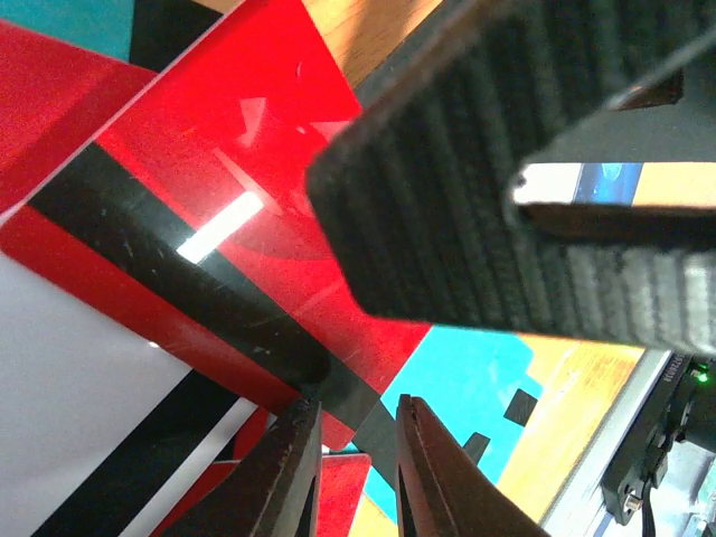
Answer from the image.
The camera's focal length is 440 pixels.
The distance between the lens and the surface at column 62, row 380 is 63 mm.
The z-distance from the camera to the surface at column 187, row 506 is 81 mm.
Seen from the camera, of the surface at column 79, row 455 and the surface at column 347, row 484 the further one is the surface at column 347, row 484.
